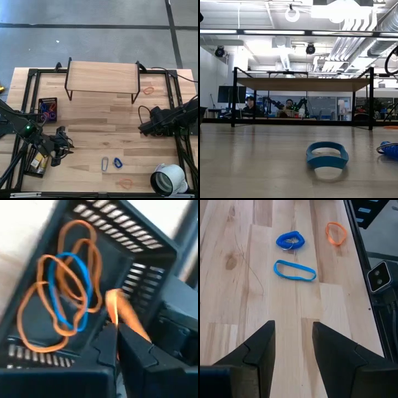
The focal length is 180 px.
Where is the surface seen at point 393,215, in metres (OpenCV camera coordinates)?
(1.127, -1.001, 2.283)

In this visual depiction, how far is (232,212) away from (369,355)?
375 mm

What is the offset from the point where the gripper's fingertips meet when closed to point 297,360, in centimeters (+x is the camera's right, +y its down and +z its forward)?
(0.0, 6.6, 13.9)

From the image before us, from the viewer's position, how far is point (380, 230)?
6.726 ft

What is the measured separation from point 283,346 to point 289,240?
8.14 inches

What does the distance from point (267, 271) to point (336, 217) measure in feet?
0.776

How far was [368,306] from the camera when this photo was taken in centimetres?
33.1

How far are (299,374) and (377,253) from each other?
1854 mm

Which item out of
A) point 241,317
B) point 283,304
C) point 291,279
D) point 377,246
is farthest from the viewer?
point 377,246

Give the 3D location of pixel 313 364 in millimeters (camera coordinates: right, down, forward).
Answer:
(20, 92, 254)

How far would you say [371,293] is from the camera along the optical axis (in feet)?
1.112

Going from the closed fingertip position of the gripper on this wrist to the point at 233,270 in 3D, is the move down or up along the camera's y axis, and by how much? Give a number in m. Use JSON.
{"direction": "up", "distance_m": 0.068}

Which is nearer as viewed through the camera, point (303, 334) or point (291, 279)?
point (303, 334)

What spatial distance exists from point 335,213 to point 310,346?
0.330 m

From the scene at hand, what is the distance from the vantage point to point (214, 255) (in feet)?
0.941

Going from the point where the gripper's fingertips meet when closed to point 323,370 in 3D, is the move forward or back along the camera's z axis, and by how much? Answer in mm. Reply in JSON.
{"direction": "back", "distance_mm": 21}

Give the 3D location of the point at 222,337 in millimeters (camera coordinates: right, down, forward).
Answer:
(-105, 53, 232)

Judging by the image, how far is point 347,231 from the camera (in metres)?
0.417

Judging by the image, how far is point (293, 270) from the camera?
0.321 m

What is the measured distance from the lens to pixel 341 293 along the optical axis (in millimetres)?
328

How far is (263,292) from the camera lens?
283 mm

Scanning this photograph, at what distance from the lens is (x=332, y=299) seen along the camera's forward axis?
31.6 centimetres

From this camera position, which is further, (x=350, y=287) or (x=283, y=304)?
(x=350, y=287)

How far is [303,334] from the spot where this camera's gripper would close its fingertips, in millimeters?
164

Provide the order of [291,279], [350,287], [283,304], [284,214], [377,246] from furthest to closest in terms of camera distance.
[377,246] → [284,214] → [350,287] → [291,279] → [283,304]

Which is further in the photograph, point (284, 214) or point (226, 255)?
point (284, 214)

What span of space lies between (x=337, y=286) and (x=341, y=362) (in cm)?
27.2
